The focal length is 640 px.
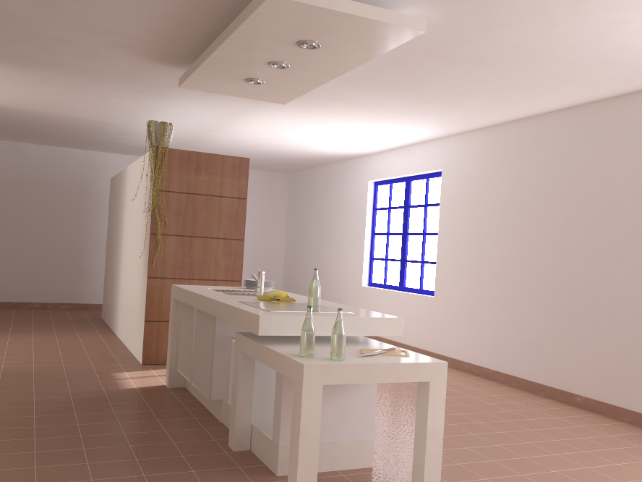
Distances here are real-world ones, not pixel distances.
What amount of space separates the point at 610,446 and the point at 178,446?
2708 millimetres

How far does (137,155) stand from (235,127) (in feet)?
11.7

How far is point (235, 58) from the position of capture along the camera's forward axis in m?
4.22

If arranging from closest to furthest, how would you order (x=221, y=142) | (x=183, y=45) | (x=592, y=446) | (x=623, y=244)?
1. (x=592, y=446)
2. (x=183, y=45)
3. (x=623, y=244)
4. (x=221, y=142)

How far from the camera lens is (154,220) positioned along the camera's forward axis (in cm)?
588

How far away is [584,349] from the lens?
17.0ft

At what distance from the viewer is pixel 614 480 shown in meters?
3.41

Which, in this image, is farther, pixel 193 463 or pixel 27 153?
pixel 27 153

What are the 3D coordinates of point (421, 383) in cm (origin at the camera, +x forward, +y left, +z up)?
(304, -48, -68)

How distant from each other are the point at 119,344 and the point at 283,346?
4.25 metres

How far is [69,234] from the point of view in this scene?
9.99 m

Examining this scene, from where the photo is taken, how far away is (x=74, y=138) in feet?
29.4

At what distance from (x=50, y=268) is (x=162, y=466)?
7.50 m

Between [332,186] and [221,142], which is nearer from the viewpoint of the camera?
[221,142]

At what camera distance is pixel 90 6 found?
3848 millimetres

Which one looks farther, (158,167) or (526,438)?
(158,167)

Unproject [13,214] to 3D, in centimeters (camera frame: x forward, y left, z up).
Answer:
(966, 462, 40)

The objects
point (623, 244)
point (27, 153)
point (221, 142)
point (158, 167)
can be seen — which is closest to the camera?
point (623, 244)

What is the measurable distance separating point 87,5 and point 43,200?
6698 millimetres

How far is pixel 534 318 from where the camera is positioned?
572 centimetres

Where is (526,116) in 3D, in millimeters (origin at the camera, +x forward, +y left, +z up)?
(5950, -1906, 1148)

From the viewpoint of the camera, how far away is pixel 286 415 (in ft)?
10.5

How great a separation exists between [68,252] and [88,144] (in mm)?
1770
